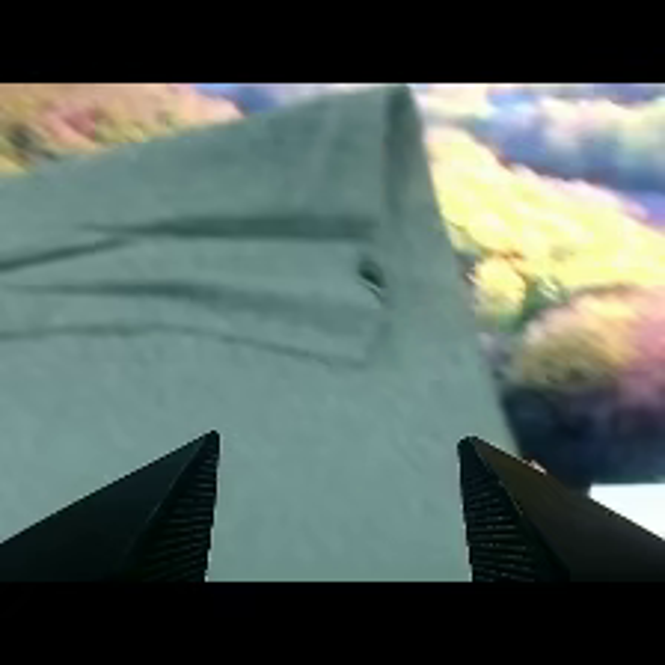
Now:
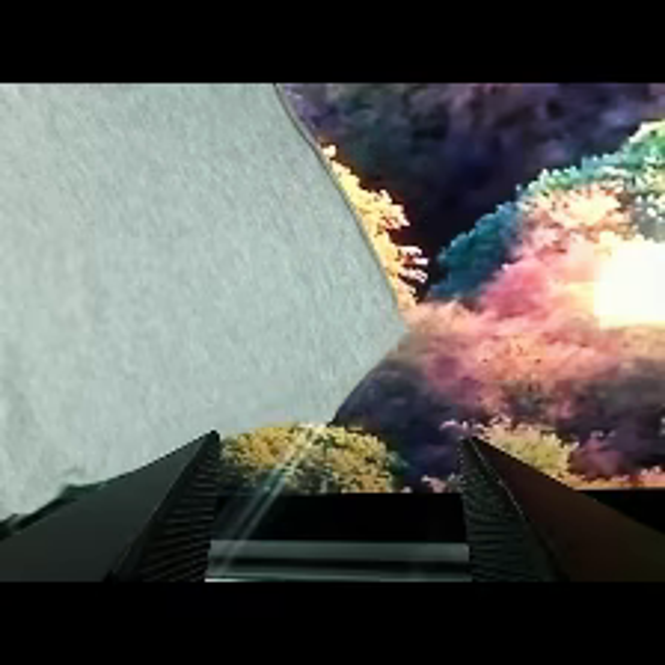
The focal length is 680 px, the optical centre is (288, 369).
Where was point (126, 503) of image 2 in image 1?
on the gripper
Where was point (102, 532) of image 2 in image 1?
on the gripper
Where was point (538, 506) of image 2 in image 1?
on the gripper
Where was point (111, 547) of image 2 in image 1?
on the gripper
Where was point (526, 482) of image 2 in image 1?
on the gripper
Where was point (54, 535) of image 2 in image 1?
on the gripper
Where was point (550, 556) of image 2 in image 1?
on the gripper
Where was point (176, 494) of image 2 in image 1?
on the gripper
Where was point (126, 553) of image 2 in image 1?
on the gripper
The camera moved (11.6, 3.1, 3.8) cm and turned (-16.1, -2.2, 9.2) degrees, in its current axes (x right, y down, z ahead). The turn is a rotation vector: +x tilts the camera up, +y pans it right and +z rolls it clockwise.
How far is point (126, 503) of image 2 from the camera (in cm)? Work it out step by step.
Same point in image 1: it moves with the camera, so can't triangulate
Depth ≈ 13.5 cm
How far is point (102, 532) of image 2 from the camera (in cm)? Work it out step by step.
Same point in image 1: it moves with the camera, so can't triangulate
Depth ≈ 12.3 cm
